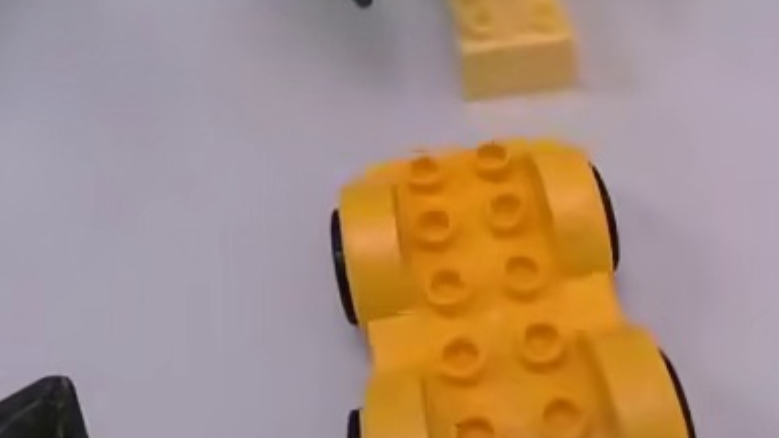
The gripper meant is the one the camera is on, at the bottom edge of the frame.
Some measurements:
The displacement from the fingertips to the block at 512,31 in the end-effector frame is 1.2 cm right, 0.2 cm up and 13.8 cm forward.
